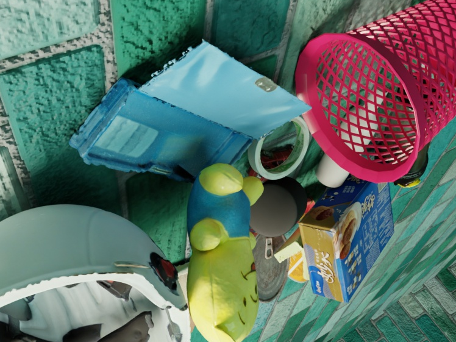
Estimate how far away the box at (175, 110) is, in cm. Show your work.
Edge pixels: (87, 116), (306, 149)
True size ≈ 23.7 cm
Size in pixels = √((306 − 87)² + (149 − 116)²) = 221 px
Focal length ≈ 560 px
Depth = focal length × true size ÷ size in pixels = 560 × 23.7 ÷ 221 = 60.1 cm
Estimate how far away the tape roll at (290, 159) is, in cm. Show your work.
Edge pixels: (251, 167), (309, 134)
True size ≈ 9.0 cm
Size in pixels = √((309 − 251)² + (167 − 134)²) = 67 px
Depth = focal length × true size ÷ size in pixels = 560 × 9.0 ÷ 67 = 75.2 cm
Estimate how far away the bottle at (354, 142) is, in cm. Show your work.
Edge pixels: (371, 93), (331, 187)
True size ≈ 15.7 cm
Size in pixels = √((371 − 331)² + (187 − 93)²) = 102 px
Depth = focal length × true size ÷ size in pixels = 560 × 15.7 ÷ 102 = 86.2 cm
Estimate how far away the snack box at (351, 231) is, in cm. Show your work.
Edge pixels: (387, 183), (313, 293)
True size ≈ 22.6 cm
Size in pixels = √((387 − 313)² + (293 − 183)²) = 133 px
Depth = focal length × true size ÷ size in pixels = 560 × 22.6 ÷ 133 = 95.2 cm
